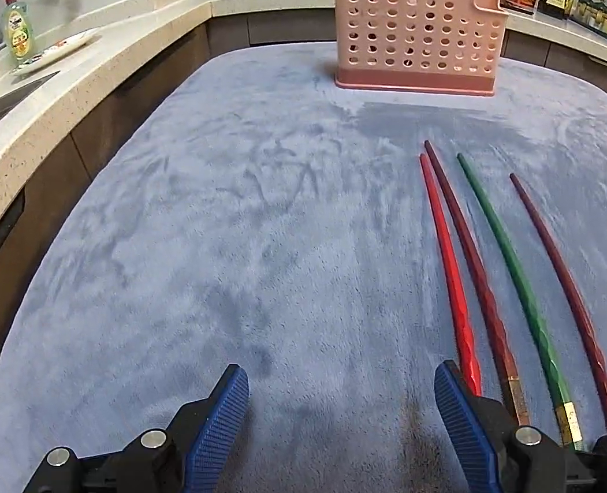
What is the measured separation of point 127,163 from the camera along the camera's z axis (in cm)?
29.0

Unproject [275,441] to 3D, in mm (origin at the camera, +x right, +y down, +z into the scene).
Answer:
(-13, 80, 131)

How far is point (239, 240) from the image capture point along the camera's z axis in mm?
210

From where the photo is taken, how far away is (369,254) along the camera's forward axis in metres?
0.20

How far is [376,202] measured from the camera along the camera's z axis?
8.80 inches

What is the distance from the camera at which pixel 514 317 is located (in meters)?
0.16

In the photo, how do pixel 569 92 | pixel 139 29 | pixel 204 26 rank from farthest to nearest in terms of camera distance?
1. pixel 204 26
2. pixel 139 29
3. pixel 569 92

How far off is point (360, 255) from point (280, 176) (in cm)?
9.0

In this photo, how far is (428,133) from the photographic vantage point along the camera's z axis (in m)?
0.28

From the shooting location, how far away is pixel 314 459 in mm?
124

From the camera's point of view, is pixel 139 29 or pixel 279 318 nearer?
pixel 279 318

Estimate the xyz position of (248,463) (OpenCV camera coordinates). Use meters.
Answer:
(-0.025, 0.088, 0.125)

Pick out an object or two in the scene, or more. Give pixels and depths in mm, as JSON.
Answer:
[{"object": "basket", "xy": [418, 30], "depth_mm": 296}]

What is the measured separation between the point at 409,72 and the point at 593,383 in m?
0.33

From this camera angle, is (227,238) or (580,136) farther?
(580,136)

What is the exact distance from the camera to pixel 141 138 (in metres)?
0.32

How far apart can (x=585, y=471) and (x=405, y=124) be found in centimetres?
29.0

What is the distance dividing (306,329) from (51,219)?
0.995 feet
